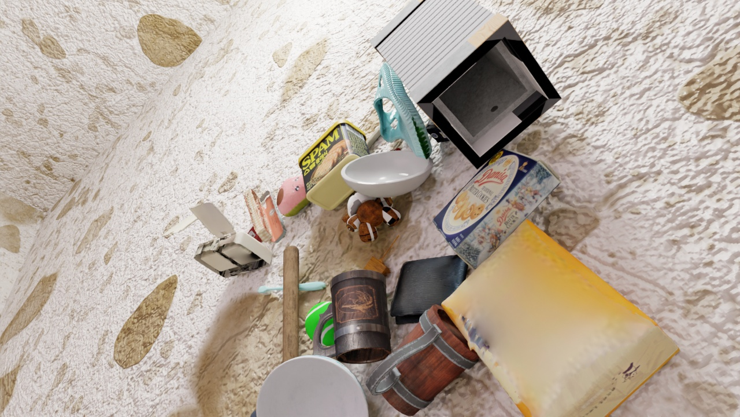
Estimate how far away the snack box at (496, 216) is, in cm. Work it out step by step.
Edge pixels: (542, 162), (454, 251)
Physical size ≈ 16.0 cm
Apparent size = sqrt((542 - 454)^2 + (251 - 162)^2) = 125 px
Focal length ≈ 530 px
Depth = focal length * physical size / apparent size = 530 * 16.0 / 125 = 67.8 cm
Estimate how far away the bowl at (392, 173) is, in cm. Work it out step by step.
Edge pixels: (343, 178), (432, 165)
Physical size ≈ 14.7 cm
Apparent size = sqrt((432 - 343)^2 + (178 - 165)^2) = 90 px
Depth = focal length * physical size / apparent size = 530 * 14.7 / 90 = 86.6 cm
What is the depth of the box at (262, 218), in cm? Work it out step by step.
Edge pixels: (252, 189), (272, 242)
Physical size ≈ 12.2 cm
Apparent size = sqrt((272 - 252)^2 + (242 - 189)^2) = 57 px
Depth = focal length * physical size / apparent size = 530 * 12.2 / 57 = 113.4 cm
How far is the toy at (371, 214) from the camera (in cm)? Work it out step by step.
Edge pixels: (348, 229), (390, 197)
Physical size ≈ 8.8 cm
Apparent size = sqrt((390 - 348)^2 + (229 - 197)^2) = 53 px
Depth = focal length * physical size / apparent size = 530 * 8.8 / 53 = 88.0 cm
